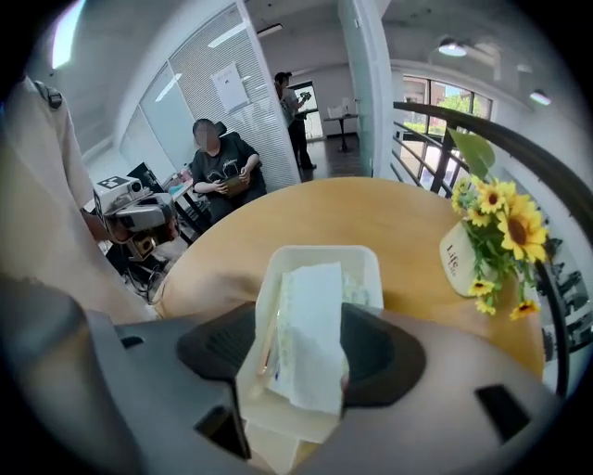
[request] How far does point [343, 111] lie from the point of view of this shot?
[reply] Approx. 2181 millimeters
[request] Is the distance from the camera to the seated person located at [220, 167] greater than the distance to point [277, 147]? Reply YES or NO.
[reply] NO
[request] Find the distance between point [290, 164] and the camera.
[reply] Approx. 1585 millimeters
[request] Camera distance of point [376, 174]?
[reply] Approx. 1272 millimeters
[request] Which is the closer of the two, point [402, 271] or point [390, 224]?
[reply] Point [402, 271]
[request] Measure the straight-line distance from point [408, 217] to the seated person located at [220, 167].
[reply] Approx. 1346 millimeters
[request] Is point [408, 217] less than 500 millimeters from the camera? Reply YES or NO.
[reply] YES
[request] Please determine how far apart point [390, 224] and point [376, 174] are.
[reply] Approx. 1332 millimeters
